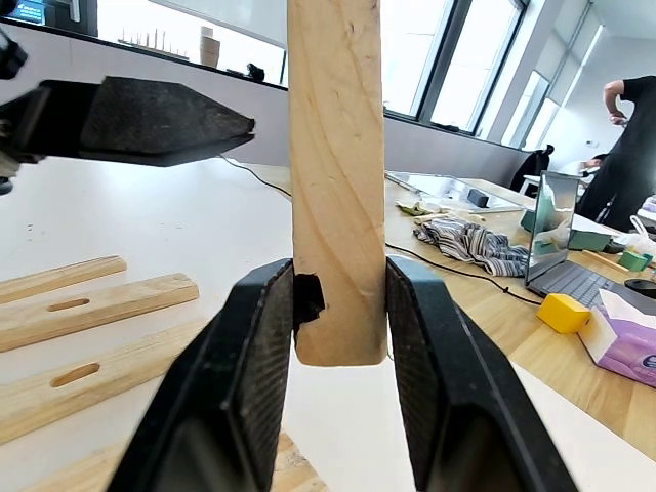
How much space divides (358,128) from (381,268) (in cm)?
4.1

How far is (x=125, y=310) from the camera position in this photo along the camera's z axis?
324 mm

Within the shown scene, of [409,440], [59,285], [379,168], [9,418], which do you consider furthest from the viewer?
[59,285]

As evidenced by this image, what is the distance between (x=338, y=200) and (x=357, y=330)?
0.039 m

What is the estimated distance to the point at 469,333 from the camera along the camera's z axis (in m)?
0.061

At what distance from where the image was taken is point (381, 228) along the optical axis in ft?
0.292

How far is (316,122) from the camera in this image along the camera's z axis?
0.090 m

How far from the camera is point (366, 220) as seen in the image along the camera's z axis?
88 mm

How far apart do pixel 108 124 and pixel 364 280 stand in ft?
0.338

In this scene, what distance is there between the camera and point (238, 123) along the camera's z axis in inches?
3.99

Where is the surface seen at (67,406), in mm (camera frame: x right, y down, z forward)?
(-202, 114, 233)

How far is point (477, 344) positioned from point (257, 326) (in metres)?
0.043

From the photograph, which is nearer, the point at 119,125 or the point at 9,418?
the point at 119,125

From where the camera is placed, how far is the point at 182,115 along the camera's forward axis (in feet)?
0.351

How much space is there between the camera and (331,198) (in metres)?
0.089

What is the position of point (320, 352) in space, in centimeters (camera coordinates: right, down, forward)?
(-0.5, 3.0, 9.5)

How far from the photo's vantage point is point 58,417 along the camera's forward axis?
226 mm

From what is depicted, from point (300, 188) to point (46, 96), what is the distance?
106 millimetres

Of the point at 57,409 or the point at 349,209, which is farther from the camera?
the point at 57,409

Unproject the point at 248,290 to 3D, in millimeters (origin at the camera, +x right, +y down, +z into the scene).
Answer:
(-20, 8, 73)

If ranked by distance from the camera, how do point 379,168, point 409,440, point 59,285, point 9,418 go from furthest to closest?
point 59,285 → point 9,418 → point 379,168 → point 409,440

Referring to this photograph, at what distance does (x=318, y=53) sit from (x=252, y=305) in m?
0.073

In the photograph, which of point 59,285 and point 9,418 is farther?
point 59,285
